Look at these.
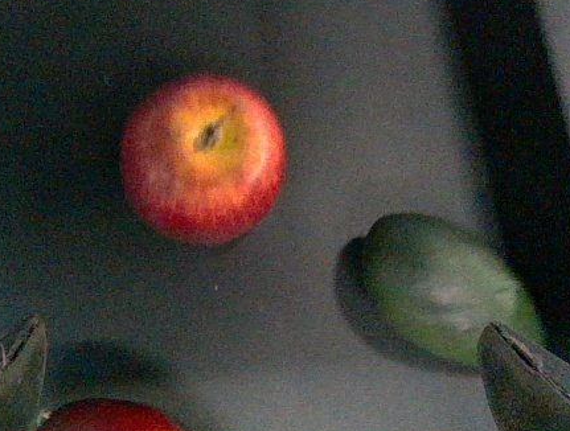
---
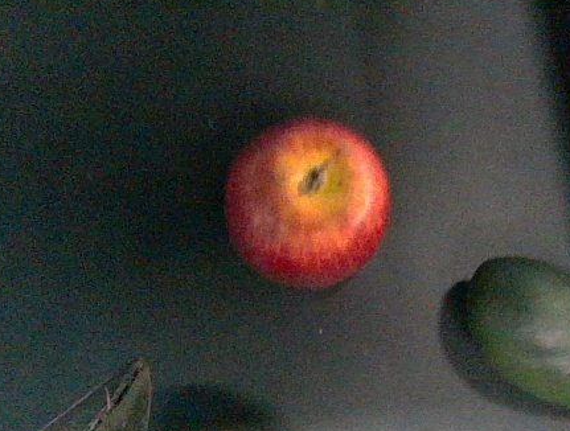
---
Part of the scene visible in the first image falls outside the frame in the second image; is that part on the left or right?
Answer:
right
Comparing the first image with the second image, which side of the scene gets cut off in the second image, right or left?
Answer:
right
